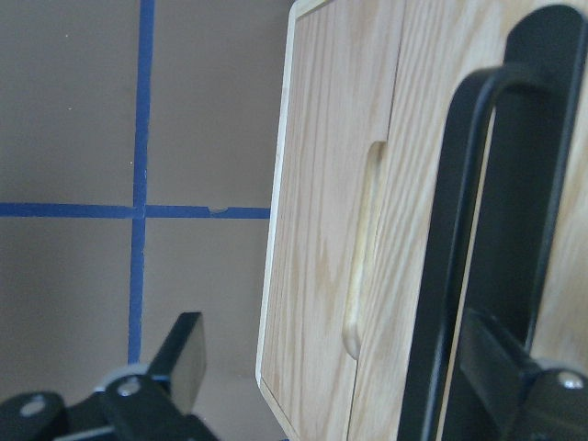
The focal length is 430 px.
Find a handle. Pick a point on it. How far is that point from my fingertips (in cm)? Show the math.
Where the fingertips would meet: pixel (332, 323), depth ≈ 15.9 cm
Handle: pixel (479, 92), depth ≈ 12.4 cm
Forward = object depth − fingertip depth = 12.4 − 15.9 = -3.5 cm
Right of the fingertips ≈ 4.0 cm
Down from the fingertips ≈ -7.5 cm
Total distance = √(forward² + right² + down²) = √((-3.5)² + 4.0² + (-7.5)²) = 9.2 cm
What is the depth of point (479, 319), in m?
0.14
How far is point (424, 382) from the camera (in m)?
0.14
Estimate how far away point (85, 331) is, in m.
0.34
